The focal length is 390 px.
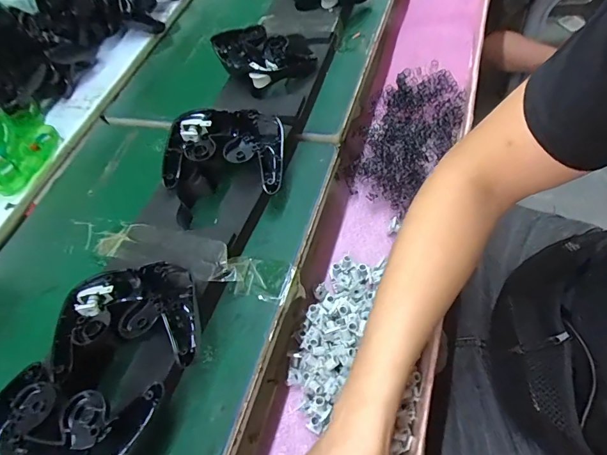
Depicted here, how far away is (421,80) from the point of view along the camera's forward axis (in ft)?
2.118

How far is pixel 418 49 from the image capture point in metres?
0.711

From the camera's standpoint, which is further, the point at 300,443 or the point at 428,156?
the point at 428,156

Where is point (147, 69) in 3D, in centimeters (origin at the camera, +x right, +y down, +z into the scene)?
(-26.8, -27.2, 67.1)

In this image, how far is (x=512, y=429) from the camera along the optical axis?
0.412 metres

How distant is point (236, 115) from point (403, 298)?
290 millimetres

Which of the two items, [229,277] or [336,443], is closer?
[336,443]

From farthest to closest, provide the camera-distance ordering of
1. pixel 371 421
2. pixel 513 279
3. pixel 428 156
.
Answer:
pixel 428 156, pixel 513 279, pixel 371 421

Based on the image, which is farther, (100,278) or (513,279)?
(513,279)

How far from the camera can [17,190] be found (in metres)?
0.556

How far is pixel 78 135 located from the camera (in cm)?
61.1

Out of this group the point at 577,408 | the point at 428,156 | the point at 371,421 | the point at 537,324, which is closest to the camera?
the point at 371,421

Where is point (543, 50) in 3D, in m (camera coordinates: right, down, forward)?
(0.763, -0.563, 1.243)

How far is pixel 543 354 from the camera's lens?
376 mm

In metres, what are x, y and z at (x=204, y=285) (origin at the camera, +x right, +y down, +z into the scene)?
(-0.098, 0.058, 0.386)

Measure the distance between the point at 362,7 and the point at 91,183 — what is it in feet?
1.661

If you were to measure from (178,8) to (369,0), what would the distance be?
1.303 ft

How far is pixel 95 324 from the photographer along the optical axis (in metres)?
0.347

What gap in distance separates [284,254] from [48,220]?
34.7cm

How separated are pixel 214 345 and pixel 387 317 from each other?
6.72 inches

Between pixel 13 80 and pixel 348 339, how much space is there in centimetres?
64.8

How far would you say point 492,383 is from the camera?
0.445 m
